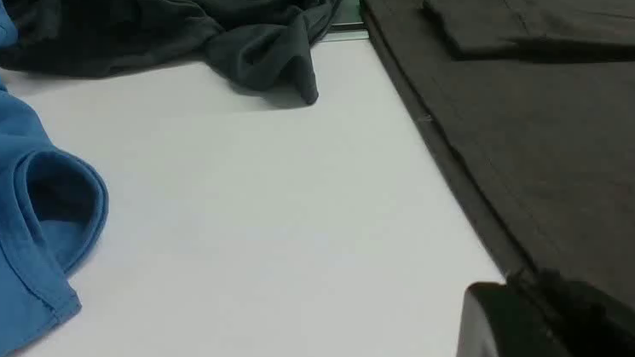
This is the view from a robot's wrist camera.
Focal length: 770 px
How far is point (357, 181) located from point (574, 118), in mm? 132 mm
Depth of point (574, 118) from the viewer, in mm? 438 mm
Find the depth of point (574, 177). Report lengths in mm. 396 mm
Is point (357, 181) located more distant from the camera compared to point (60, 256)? yes
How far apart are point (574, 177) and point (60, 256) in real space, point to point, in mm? 250 mm
